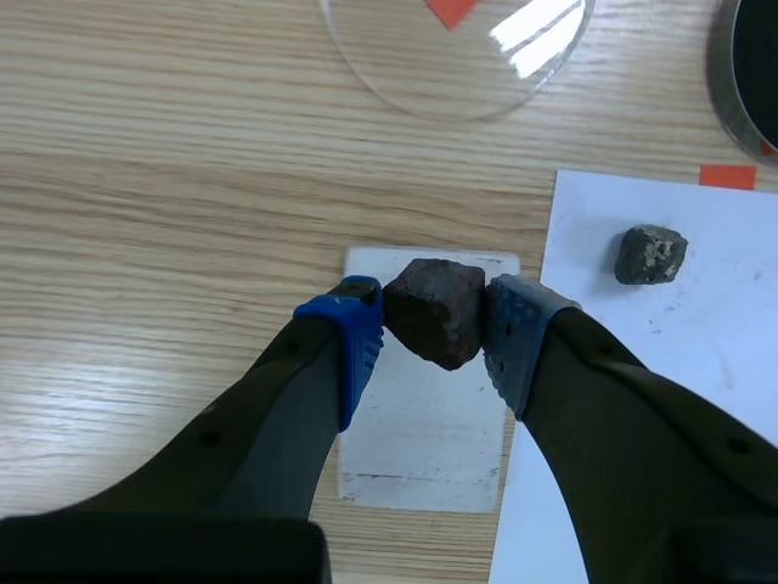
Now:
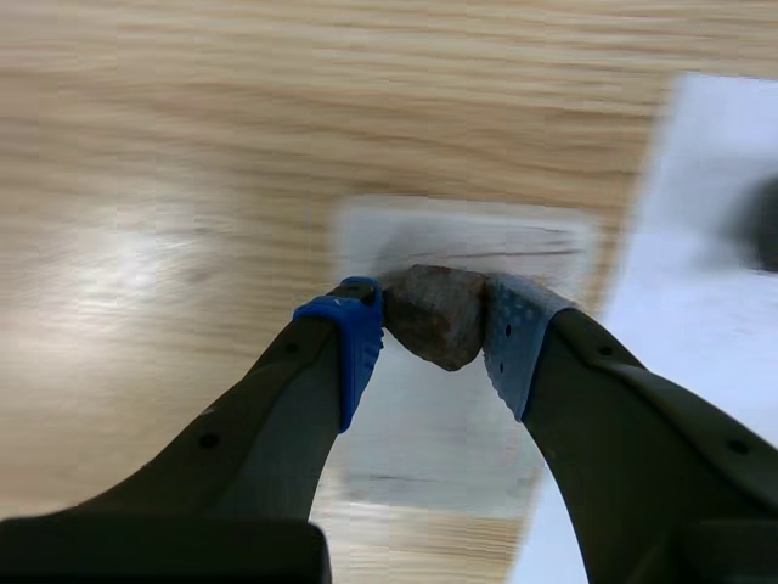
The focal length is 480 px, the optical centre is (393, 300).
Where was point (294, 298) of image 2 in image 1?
hidden
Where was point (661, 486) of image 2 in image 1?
on the gripper
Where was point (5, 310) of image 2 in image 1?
[71, 344]
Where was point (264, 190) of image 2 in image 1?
[297, 244]
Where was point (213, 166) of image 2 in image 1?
[262, 227]
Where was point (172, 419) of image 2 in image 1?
hidden
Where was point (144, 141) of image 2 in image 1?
[215, 210]
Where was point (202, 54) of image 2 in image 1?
[265, 155]
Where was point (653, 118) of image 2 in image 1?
[550, 196]
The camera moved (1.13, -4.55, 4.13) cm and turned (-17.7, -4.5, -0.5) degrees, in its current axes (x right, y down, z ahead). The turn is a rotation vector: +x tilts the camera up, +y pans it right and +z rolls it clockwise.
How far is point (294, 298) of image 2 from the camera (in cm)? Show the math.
Match in image 1: hidden, so can't triangulate
Estimated depth ≈ 13.6 cm
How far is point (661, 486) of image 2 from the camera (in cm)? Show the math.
Match in image 1: it moves with the camera, so can't triangulate
Estimated depth ≈ 7.7 cm
